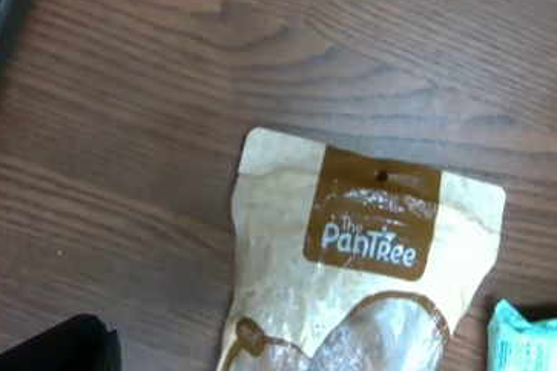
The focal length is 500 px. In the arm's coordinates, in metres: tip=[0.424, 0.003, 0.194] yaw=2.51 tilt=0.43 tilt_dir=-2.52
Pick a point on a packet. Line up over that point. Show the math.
Packet: pixel (550, 354)
Going straight down, the gripper lands at: (303, 217)
Gap right in the image ≈ 0.144 m
Gap up in the image ≈ -0.082 m
Image right, in the arm's axes = (cos(yaw), sin(yaw)) = (cos(2.51), sin(2.51)) = (-0.807, 0.590)
Image up, in the arm's axes = (-sin(yaw), cos(yaw)) = (-0.590, -0.807)
Move = gap right × image right + gap up × image up = 0.144 × (-0.807, 0.590) + (-0.082) × (-0.590, -0.807) = (-0.068, 0.151) m
Target = tip + move = (0.424, 0.003) + (-0.068, 0.151) = (0.356, 0.154) m
Length of the move = √((-0.068)² + 0.151²) = 0.166 m
Lined up already (within 0.02 m)? 0.166 ≥ 0.02, so no
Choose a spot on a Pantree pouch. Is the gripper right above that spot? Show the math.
Pantree pouch: pixel (369, 232)
Going straight down, the gripper lands at: (303, 217)
Gap right in the image ≈ 0.035 m
Gap up in the image ≈ -0.008 m
Image right, in the arm's axes = (cos(yaw), sin(yaw)) = (cos(2.51), sin(2.51)) = (-0.807, 0.590)
Image up, in the arm's axes = (-sin(yaw), cos(yaw)) = (-0.590, -0.807)
Move = gap right × image right + gap up × image up = 0.035 × (-0.807, 0.590) + (-0.008) × (-0.590, -0.807) = (-0.024, 0.027) m
Target = tip + move = (0.424, 0.003) + (-0.024, 0.027) = (0.400, 0.030) m
Length of the move = √((-0.024)² + 0.027²) = 0.036 m
Lined up (within 0.02 m)? 0.036 ≥ 0.02, so no
